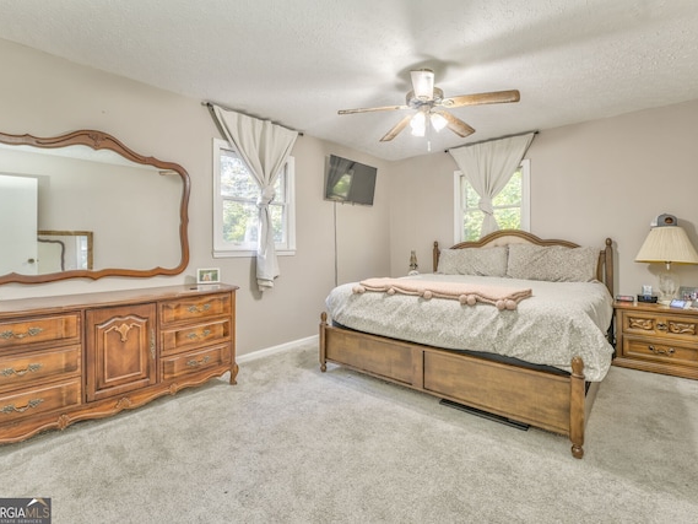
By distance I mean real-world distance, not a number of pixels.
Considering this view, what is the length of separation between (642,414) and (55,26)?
465cm

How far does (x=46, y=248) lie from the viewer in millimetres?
2615

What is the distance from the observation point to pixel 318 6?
6.72ft

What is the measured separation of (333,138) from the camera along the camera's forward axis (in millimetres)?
4428

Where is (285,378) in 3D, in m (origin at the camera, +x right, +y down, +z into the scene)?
(-0.57, 1.05, 3.19)

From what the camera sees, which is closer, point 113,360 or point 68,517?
point 68,517

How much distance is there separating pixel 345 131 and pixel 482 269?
2.38 meters

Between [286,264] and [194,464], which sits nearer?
[194,464]

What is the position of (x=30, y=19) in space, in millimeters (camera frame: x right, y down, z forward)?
(-1956, -1495, 2244)

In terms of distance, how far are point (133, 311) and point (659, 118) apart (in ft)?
16.6

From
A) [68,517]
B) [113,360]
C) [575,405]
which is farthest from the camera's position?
[113,360]

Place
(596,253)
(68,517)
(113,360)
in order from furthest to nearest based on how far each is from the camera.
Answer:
(596,253) → (113,360) → (68,517)

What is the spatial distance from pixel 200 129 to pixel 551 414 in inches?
144

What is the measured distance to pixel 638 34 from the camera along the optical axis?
7.30ft

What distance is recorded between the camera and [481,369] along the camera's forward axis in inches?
90.3

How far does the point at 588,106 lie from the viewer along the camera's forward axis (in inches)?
133

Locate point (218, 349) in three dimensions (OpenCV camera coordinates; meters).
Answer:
(-1.09, 0.73, 3.00)

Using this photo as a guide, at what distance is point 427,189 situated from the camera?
515cm

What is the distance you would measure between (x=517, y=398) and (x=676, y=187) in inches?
117

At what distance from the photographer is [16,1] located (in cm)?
209

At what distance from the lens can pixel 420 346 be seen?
263 cm

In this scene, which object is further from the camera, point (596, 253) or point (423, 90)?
point (596, 253)

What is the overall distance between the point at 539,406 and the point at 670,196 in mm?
2901
